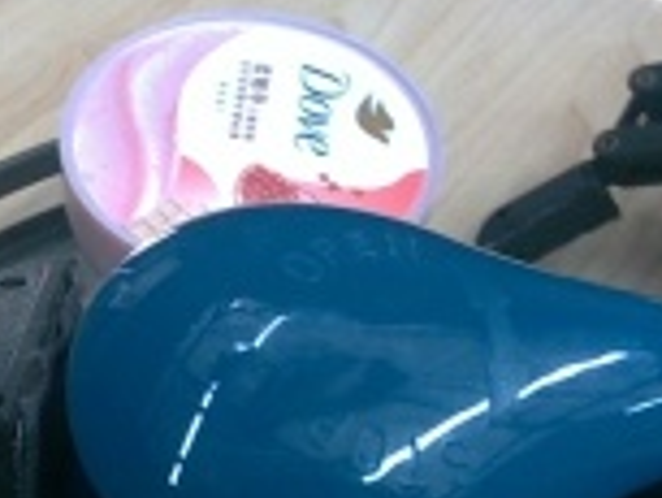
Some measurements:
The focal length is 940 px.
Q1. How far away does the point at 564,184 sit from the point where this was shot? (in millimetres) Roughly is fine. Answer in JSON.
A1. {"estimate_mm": 299}

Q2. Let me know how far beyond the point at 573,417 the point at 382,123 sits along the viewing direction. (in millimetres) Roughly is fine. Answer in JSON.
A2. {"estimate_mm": 170}

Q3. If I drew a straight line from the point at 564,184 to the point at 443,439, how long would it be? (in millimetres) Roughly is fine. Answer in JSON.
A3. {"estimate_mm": 235}

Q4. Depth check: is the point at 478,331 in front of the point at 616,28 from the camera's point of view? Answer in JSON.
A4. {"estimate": true}

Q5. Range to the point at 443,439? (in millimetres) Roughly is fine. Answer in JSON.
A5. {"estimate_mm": 74}

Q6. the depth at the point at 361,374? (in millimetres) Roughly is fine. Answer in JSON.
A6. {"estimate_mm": 75}

